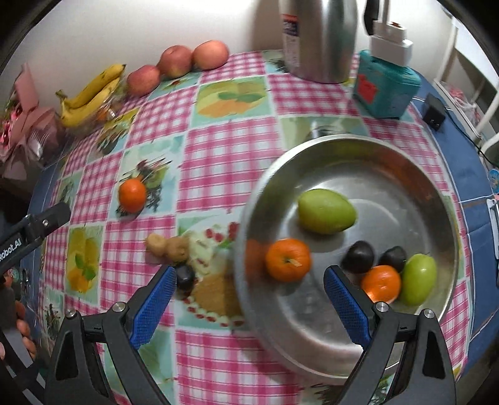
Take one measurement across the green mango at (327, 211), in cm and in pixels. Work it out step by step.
Physical size ≈ 3.8 cm
Opposite edges: (327, 188), (327, 235)
Size in pixels = 235 − 188 = 47 px
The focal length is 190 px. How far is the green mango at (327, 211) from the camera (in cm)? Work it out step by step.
Distance from the camera = focal length × physical size / size in pixels = 190 × 3.8 / 47 = 15.4 cm
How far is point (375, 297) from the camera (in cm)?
11.7
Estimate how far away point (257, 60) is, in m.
0.290
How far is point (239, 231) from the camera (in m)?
0.149
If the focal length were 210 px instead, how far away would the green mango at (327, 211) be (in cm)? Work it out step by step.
Distance from the camera = focal length × physical size / size in pixels = 210 × 3.8 / 47 = 17.0 cm
